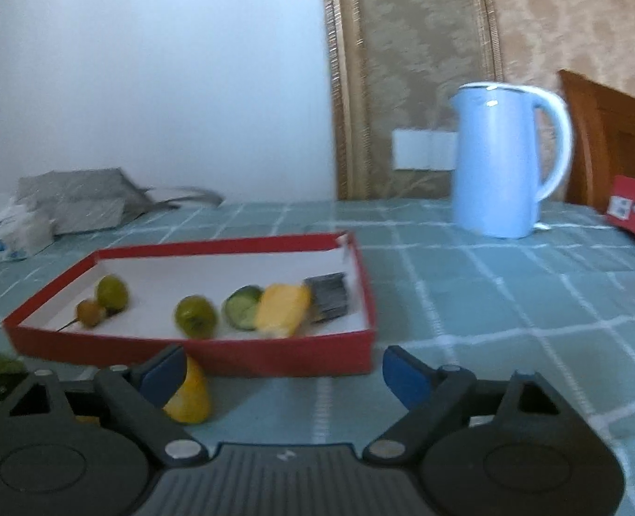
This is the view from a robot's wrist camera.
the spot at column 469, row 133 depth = 47.4 centimeters
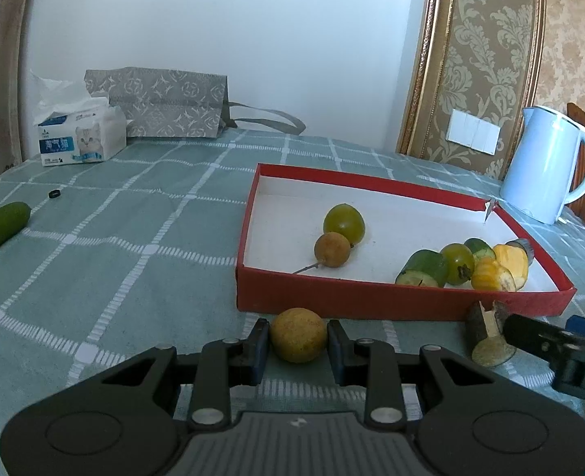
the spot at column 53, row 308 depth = 15.0 centimeters
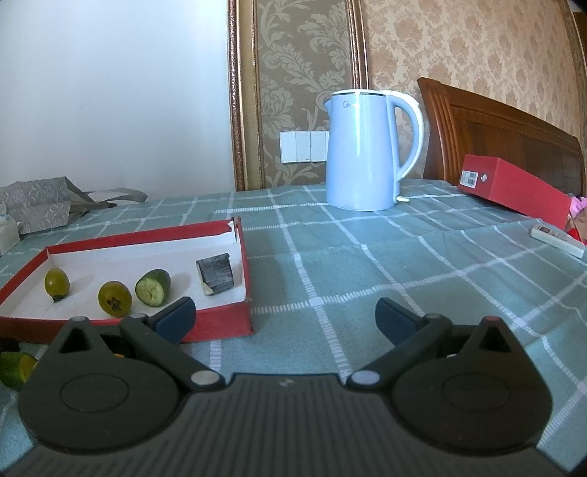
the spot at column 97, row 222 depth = 50.3 centimeters
